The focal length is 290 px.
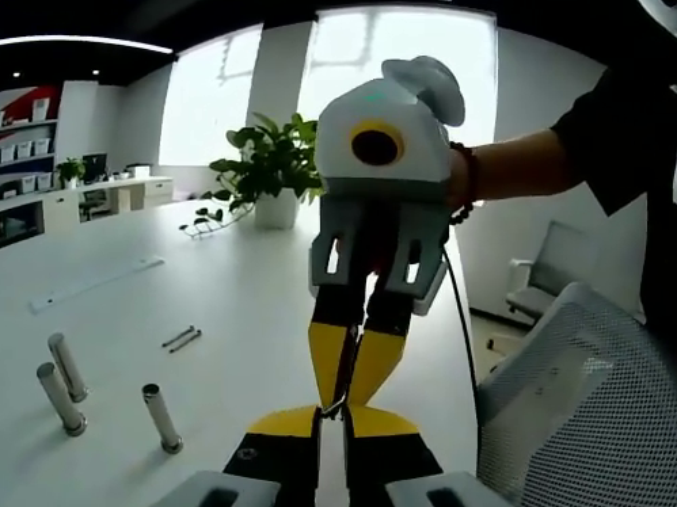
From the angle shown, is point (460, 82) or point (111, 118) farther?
point (111, 118)

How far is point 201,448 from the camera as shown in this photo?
0.165m

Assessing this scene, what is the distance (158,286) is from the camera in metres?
0.402

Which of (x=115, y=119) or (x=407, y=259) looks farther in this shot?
(x=115, y=119)

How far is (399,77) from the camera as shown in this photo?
13.8 centimetres

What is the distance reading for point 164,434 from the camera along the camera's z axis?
0.146 metres

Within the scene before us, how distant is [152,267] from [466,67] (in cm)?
260.5

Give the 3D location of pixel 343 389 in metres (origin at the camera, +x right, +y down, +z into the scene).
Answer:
(0.003, 0.067, 0.130)

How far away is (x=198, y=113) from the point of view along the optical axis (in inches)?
124.75

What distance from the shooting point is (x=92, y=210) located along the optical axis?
9.578ft

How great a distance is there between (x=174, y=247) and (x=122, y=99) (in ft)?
18.752

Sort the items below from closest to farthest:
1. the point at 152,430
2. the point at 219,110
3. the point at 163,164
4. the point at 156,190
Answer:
1. the point at 152,430
2. the point at 156,190
3. the point at 219,110
4. the point at 163,164

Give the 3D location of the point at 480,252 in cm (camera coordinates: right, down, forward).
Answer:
(116.6, -2.6, 214.7)

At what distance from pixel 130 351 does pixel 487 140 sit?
98.13 inches

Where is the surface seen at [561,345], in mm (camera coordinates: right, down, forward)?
(222, 83, 209)

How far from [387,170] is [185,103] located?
170.39 inches

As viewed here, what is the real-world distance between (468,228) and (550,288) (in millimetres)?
836

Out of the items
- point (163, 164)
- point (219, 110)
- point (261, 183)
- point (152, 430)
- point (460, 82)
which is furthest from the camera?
point (163, 164)

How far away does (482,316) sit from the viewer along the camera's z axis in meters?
2.196

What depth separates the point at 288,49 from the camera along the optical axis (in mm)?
2427

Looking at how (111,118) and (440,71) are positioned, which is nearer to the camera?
(440,71)

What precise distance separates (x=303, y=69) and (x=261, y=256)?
2595 mm

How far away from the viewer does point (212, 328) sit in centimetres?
32.7
